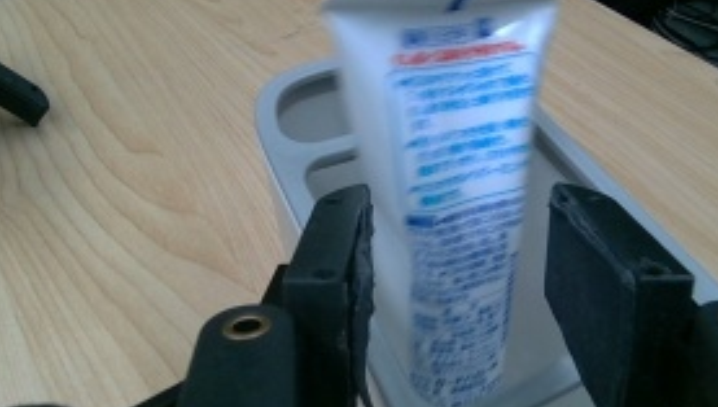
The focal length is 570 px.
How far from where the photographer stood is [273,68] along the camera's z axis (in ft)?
1.195

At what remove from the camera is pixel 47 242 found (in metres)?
0.274

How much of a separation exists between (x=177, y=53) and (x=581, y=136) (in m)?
0.262

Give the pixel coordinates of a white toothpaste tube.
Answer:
(462, 138)

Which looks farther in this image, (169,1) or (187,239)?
(169,1)

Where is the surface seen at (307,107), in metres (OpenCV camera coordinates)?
(-0.016, -0.030, 0.176)

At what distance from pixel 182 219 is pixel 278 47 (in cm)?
15.2

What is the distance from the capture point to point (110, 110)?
33.9cm

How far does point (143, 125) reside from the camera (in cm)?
32.9

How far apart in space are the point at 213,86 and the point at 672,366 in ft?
1.064

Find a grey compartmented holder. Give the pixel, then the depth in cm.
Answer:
(296,112), 17.2 cm

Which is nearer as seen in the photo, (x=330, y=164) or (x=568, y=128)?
(x=330, y=164)

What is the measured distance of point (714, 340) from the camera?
6.0cm

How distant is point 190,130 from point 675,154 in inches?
10.94

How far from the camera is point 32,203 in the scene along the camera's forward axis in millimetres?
291

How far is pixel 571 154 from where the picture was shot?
0.452ft

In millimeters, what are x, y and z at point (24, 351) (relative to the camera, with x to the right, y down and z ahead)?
(-132, 58, 238)

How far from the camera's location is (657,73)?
1.187 ft

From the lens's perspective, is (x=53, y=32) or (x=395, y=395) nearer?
(x=395, y=395)
